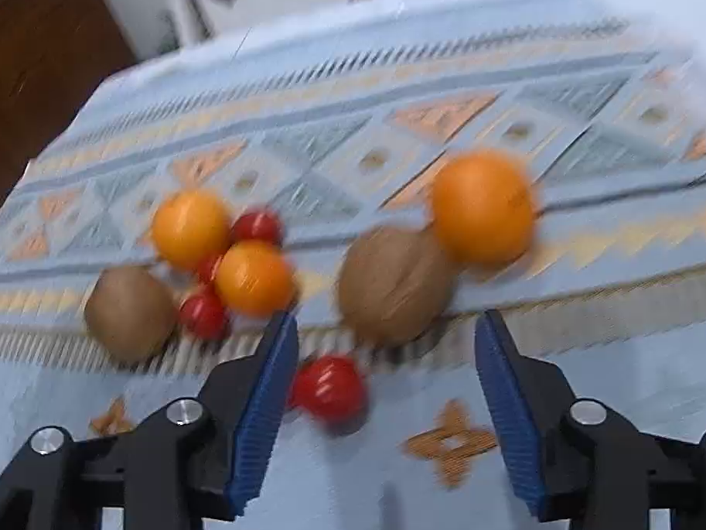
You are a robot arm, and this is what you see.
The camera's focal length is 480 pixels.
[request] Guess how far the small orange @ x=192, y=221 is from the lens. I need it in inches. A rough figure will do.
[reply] Approximately 11 in
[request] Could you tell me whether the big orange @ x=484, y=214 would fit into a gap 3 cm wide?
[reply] No
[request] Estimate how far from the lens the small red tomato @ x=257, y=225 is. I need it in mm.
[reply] Approximately 291 mm
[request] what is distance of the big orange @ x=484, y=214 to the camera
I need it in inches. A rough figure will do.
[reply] Approximately 9 in
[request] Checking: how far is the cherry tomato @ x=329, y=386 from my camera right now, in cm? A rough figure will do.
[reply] Approximately 20 cm
